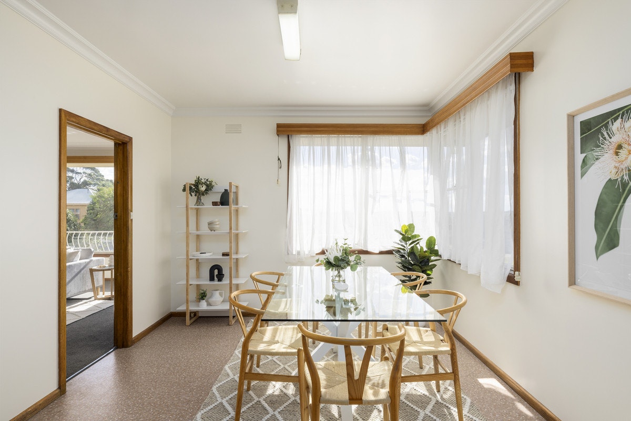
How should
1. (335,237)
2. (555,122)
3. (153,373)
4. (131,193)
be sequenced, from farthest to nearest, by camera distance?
1. (335,237)
2. (131,193)
3. (153,373)
4. (555,122)

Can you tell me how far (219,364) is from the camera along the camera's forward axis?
3090mm

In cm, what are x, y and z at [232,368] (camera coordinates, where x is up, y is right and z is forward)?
(-145, -76, 298)

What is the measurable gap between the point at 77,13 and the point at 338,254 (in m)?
2.62

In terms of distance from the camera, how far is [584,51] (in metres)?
1.97

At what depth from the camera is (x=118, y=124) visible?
3.38 m

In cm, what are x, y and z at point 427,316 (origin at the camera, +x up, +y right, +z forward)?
(-63, 66, 192)

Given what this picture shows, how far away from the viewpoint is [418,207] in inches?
176

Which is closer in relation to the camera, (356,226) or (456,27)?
(456,27)

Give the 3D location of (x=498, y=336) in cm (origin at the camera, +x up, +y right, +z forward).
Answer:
(-112, 164, 289)

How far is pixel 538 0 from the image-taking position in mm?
2211

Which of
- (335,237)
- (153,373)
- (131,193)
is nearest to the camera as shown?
(153,373)

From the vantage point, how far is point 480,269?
300 cm

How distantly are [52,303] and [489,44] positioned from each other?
4.15 meters

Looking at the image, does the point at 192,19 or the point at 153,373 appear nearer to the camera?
the point at 192,19

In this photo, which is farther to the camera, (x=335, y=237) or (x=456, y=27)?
(x=335, y=237)

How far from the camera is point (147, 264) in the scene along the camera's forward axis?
13.0 ft

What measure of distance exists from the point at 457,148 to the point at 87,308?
585cm

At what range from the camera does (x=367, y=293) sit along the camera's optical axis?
246 cm

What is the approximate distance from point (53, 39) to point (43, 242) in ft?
5.19

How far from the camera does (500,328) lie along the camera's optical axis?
113 inches

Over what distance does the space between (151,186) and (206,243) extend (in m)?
1.06

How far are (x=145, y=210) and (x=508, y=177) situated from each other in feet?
12.7
